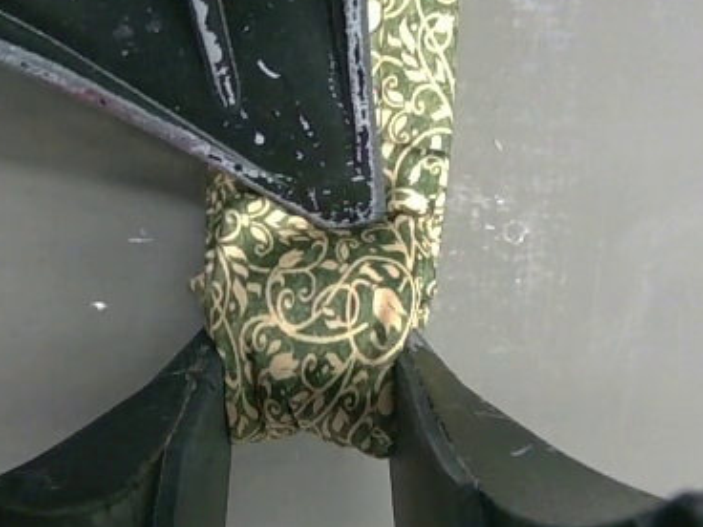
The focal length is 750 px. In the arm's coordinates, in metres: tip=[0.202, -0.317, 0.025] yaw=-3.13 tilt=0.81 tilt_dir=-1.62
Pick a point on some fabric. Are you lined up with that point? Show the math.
Fabric: pixel (310, 308)
Going straight down, the gripper lands at: (310, 343)
Gap right in the picture: about -0.001 m
Gap up in the picture: about 0.010 m
Picture right, in the arm's axes = (cos(yaw), sin(yaw)) = (cos(-3.13), sin(-3.13)) = (-1.000, -0.012)
Picture up, in the arm's axes = (-sin(yaw), cos(yaw)) = (0.012, -1.000)
Move = gap right * picture right + gap up * picture up = -0.001 * (-1.000, -0.012) + 0.010 * (0.012, -1.000) = (0.001, -0.010) m
New position = tip + move = (0.202, -0.317) + (0.001, -0.010) = (0.203, -0.327) m
Distance to move = sqrt(0.001^2 + (-0.010)^2) = 0.010 m
Lined up (within 0.02 m)? 0.010 < 0.02, so yes
